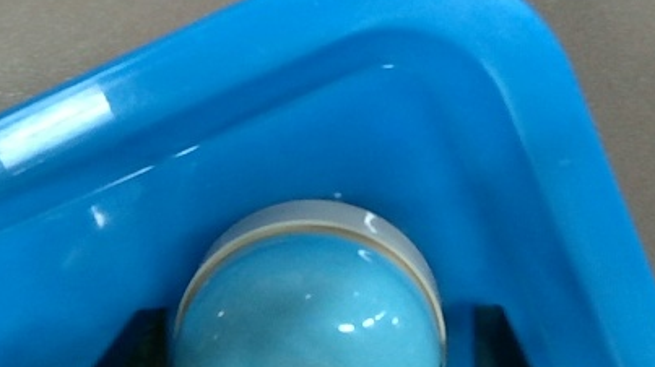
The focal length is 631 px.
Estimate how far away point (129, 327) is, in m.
0.14
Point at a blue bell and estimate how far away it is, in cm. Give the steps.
Location: (309, 340)
Endpoints: (171, 342), (446, 342)
Apparent span = 446 − 171 = 275 px
Real span ≈ 5.5 cm
Distance = focal length × real span ÷ apparent span = 631 × 5.5 ÷ 275 = 12.6 cm
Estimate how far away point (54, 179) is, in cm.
13.0
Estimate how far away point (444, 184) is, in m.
0.15
